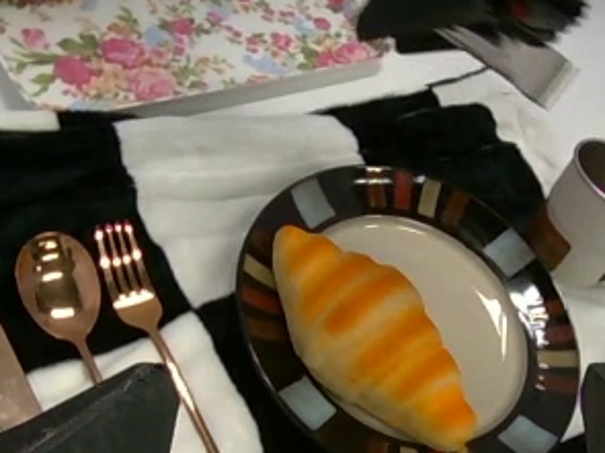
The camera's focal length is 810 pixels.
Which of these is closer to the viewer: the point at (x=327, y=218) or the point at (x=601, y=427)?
the point at (x=601, y=427)
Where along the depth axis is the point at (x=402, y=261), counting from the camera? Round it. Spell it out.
twenty inches
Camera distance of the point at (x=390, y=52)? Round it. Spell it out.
twenty-seven inches
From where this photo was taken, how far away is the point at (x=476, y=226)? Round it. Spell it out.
twenty-one inches
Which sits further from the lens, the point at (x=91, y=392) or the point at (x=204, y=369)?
the point at (x=204, y=369)
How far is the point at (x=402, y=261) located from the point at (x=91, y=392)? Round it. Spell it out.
sixteen inches
